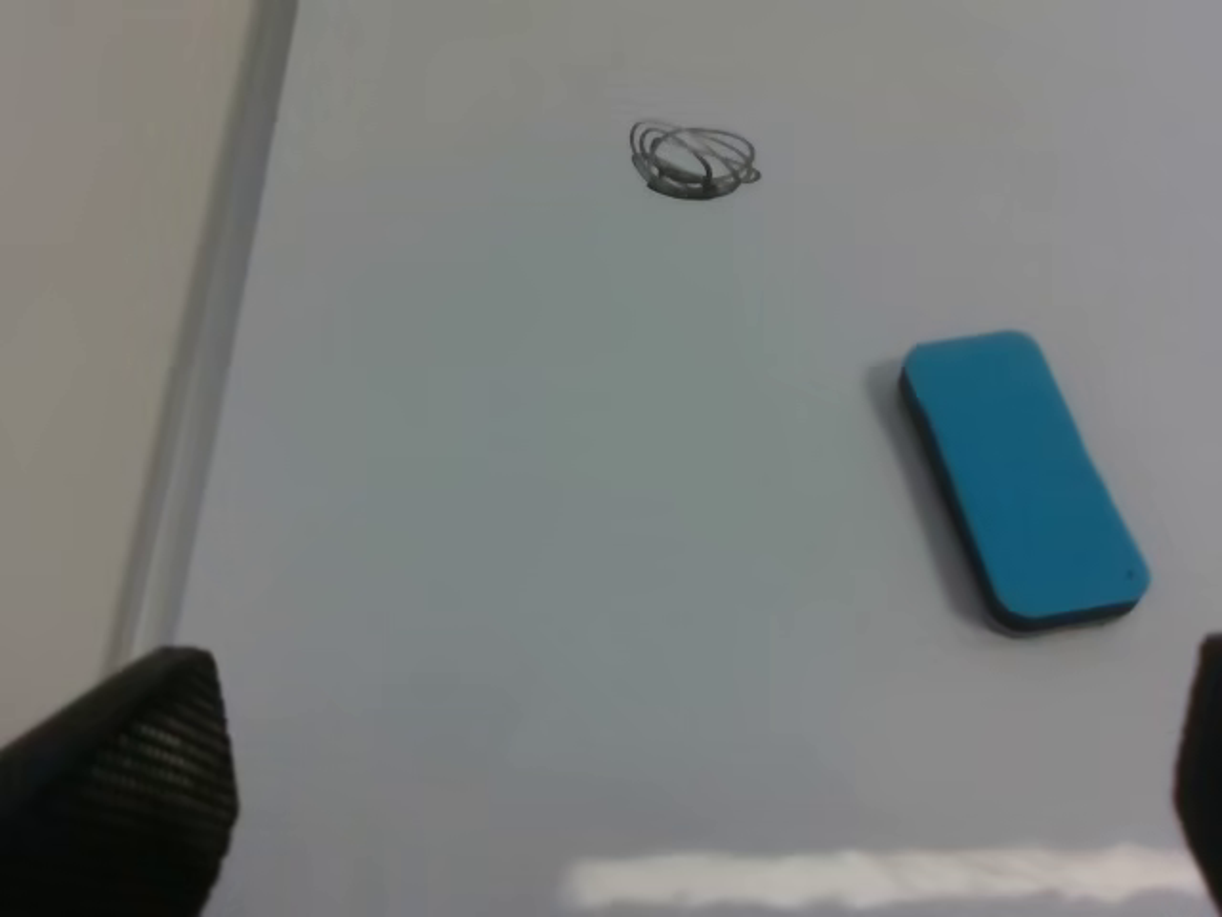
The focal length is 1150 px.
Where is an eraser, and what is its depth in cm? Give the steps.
Location: (1024, 478)
Endpoints: (967, 336), (1080, 624)
Span in the image = sqrt((1080 - 967)^2 + (624 - 336)^2) = 309 px
True span: about 13.0 cm
Distance from the camera = focal length * true span / span in the image = 1150 * 13.0 / 309 = 48.4 cm
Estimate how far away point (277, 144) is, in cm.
59.9
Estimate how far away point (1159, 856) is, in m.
0.103
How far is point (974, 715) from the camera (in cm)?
43.2
